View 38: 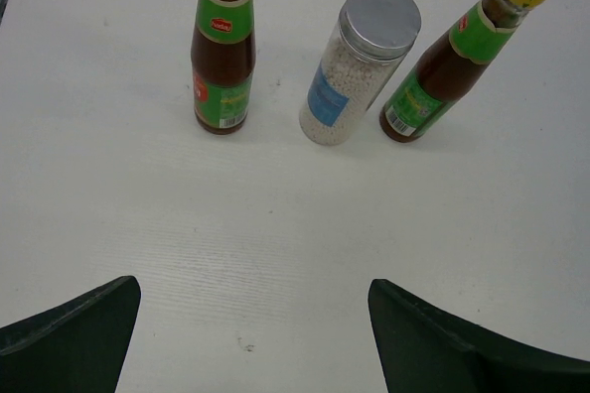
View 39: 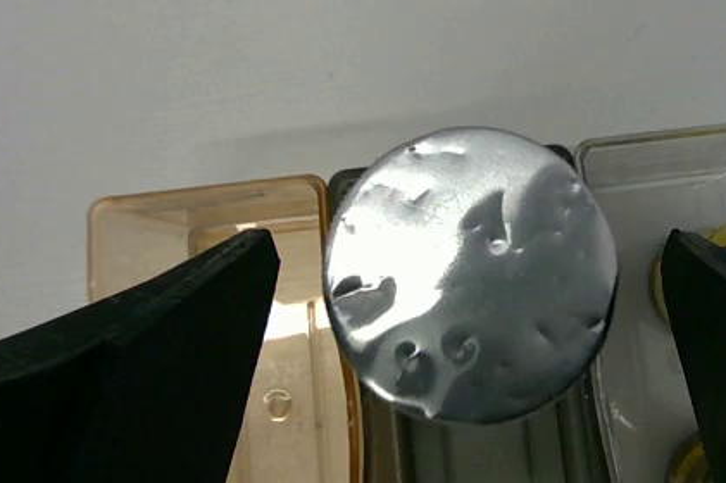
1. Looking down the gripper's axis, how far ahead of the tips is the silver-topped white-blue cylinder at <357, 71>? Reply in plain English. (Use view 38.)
I'd say 0.200 meters.
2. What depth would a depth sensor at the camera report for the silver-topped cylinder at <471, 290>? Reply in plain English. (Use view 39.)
Its depth is about 0.126 meters.
